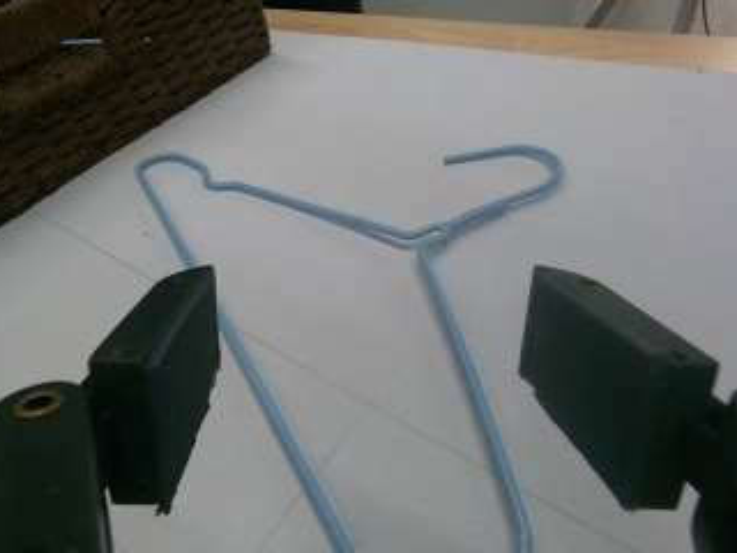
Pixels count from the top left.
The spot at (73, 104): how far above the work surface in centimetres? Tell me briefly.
Measured up from the work surface, the spot at (73, 104) is at 4.4 centimetres.

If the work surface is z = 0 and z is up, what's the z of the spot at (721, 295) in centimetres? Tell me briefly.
Measured up from the work surface, the spot at (721, 295) is at 0.0 centimetres.

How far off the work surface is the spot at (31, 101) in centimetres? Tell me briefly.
The spot at (31, 101) is 6.1 centimetres above the work surface.

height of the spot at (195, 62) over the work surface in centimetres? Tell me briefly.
Measured up from the work surface, the spot at (195, 62) is at 2.8 centimetres.

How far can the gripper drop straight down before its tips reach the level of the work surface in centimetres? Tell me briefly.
The tool tip's height over the work surface is 8.7 centimetres.

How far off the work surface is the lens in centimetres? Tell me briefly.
The camera is 17.2 centimetres above the work surface.

